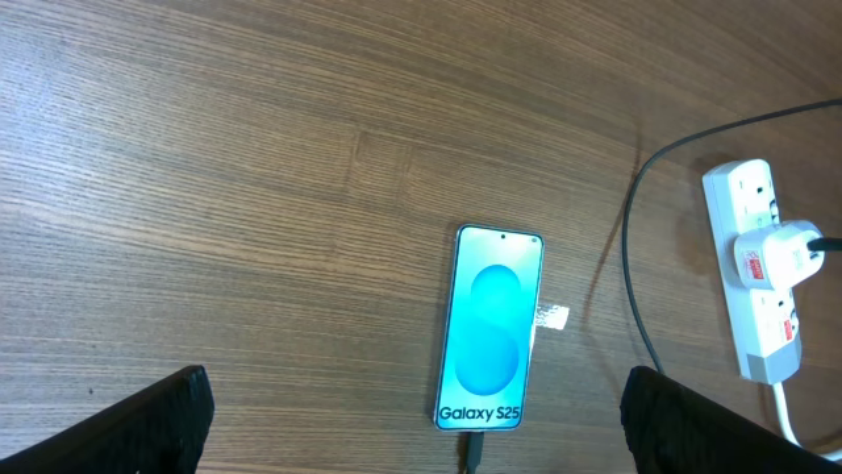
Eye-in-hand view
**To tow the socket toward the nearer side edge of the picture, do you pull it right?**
yes

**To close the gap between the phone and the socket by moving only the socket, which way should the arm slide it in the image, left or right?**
left

